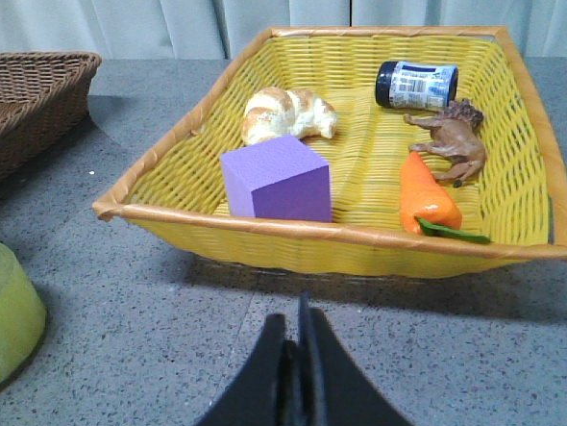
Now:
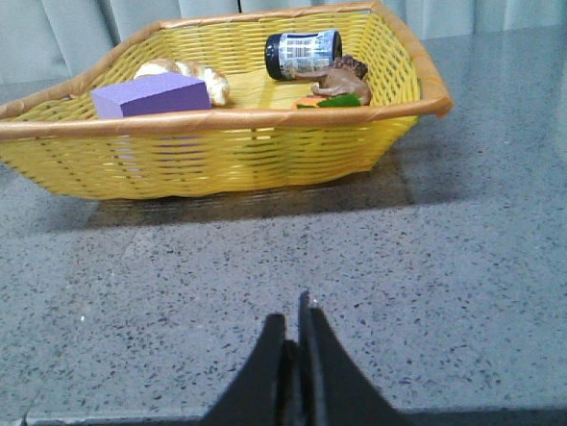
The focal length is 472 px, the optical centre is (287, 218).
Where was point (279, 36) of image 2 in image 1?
[394, 64]
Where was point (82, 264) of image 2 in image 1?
[205, 333]
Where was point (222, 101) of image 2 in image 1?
[329, 135]
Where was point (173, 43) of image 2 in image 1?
[282, 52]
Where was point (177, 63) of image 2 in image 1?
[289, 94]
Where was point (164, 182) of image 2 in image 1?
[280, 259]
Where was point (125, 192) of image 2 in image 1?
[241, 260]
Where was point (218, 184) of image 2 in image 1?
[331, 270]
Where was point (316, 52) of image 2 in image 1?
[431, 88]
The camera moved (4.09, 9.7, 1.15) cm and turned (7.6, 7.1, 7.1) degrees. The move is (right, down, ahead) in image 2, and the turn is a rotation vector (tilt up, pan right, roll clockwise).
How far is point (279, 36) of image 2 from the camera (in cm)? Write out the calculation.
Match in image 1: (394, 64)
Lens distortion: small
Corrected for the turn = (394, 64) rotated by (-7.6, -7.1, -7.1) degrees = (316, 125)
Disparity in y = 125 − 36 = 89 px
Pixels from centre = 125 − 218 = -93 px
Depth = (focal length × move down − pixels from centre × move ahead) ÷ disparity = (472 × 9.7 − (-93) × 1.15) ÷ 89 = (4578.4 − (-106.95)) ÷ 89 = 4685.35 ÷ 89 = 52.6 cm
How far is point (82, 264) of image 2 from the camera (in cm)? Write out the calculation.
Match in image 1: (205, 333)
Lens distortion: small
Corrected for the turn = (205, 333) rotated by (-7.6, -7.1, -7.1) degrees = (158, 420)
Disparity in y = 420 − 264 = 156 px
Pixels from centre = 420 − 218 = 202 px
Depth = (focal length × move down − pixels from centre × move ahead) ÷ disparity = (472 × 9.7 − 202 × 1.15) ÷ 156 = (4578.4 − 232.3) ÷ 156 = 4346.1 ÷ 156 = 27.9 cm
